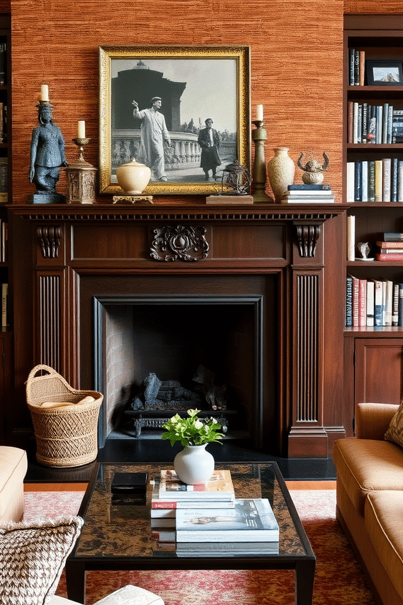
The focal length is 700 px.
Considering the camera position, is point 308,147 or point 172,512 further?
point 308,147

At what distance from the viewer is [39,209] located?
3776 millimetres

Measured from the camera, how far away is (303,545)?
214 cm

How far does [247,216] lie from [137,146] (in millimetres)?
778

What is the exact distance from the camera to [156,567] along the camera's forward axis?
6.68 ft

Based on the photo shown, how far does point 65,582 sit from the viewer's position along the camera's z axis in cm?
260

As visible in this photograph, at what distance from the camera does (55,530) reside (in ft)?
4.34

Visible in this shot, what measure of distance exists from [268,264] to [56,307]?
1223 millimetres

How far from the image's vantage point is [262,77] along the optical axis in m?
3.99

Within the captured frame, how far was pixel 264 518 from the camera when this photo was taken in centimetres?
226

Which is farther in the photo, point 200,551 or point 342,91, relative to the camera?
point 342,91

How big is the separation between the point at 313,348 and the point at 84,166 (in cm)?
163

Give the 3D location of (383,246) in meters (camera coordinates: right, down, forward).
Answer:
(1.09, -0.34, 4.24)

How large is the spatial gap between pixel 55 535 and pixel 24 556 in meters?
0.06

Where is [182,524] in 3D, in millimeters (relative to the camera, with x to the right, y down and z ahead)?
(-58, 678, 2208)

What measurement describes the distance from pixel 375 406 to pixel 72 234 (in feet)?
6.19

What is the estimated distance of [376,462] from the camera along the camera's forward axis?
107 inches

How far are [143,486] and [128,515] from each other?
26 centimetres

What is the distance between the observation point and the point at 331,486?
3580 millimetres

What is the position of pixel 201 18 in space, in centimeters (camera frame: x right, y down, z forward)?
(0, -163, 393)

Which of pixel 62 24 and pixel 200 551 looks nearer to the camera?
pixel 200 551
